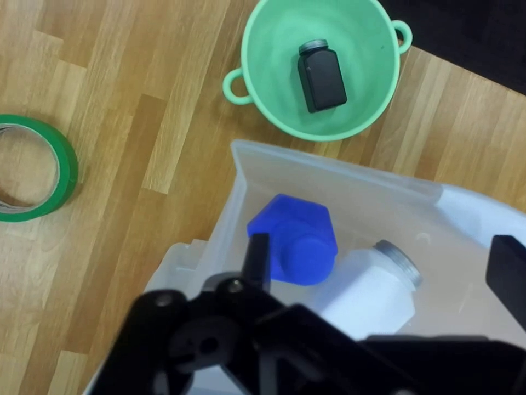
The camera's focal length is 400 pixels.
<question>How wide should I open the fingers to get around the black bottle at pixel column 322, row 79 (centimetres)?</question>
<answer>4.1 cm</answer>
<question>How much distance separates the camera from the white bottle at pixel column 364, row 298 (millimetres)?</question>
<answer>192 mm</answer>
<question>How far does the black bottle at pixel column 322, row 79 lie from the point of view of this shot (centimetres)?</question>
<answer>40.5 cm</answer>
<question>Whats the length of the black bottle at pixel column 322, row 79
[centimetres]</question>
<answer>6.9 cm</answer>
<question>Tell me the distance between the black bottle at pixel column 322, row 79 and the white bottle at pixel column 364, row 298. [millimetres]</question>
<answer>272 mm</answer>
